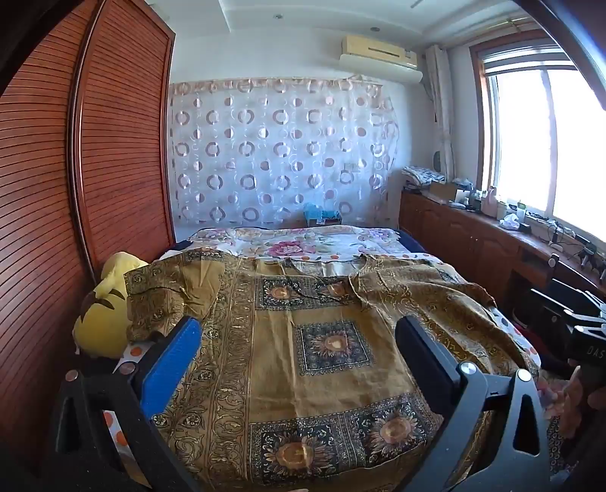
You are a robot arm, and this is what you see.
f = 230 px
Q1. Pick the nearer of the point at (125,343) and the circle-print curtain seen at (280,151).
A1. The point at (125,343).

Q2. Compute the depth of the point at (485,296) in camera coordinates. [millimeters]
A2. 359 millimeters.

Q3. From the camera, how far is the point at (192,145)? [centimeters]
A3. 186.7 centimeters.

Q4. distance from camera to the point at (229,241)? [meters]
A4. 1.334 meters.

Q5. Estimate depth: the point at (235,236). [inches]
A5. 55.7 inches.

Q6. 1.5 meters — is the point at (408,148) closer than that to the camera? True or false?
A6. False.

